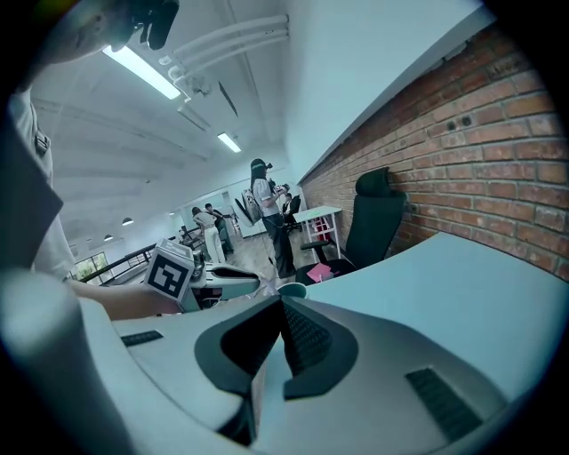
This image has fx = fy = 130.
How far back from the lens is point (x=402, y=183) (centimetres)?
58 centimeters
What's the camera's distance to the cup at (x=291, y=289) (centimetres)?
29 centimeters
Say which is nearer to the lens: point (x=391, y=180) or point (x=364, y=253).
point (x=391, y=180)
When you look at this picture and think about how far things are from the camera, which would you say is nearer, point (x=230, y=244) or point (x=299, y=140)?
point (x=299, y=140)
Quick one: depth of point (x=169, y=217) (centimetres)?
456 centimeters
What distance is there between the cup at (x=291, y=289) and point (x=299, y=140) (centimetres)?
236 centimeters
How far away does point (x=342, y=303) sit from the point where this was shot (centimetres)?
32 centimeters
